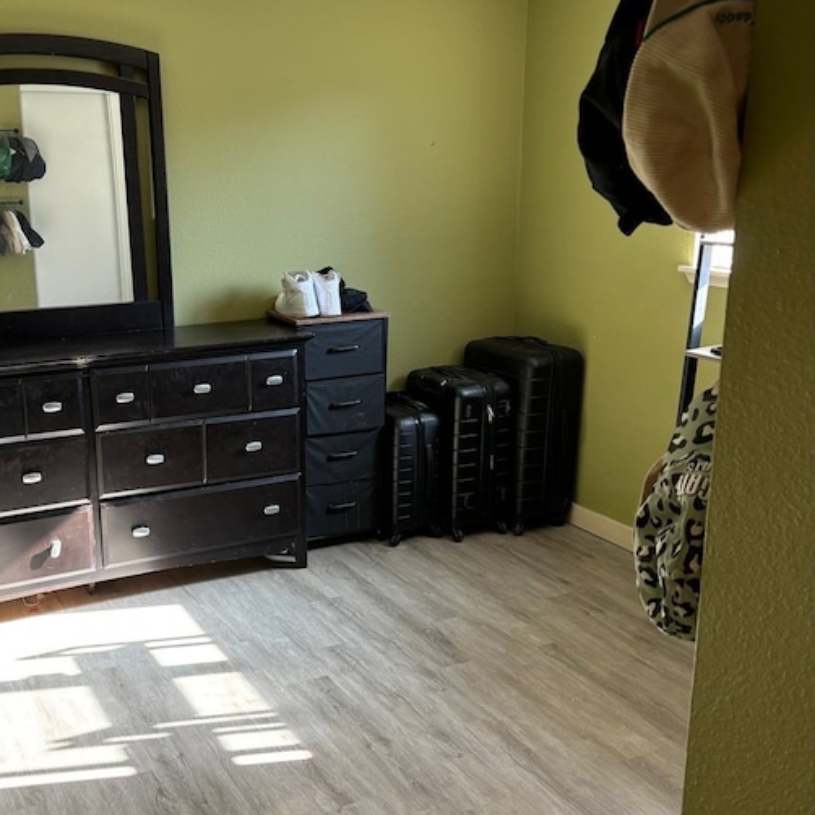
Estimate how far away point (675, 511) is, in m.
1.129
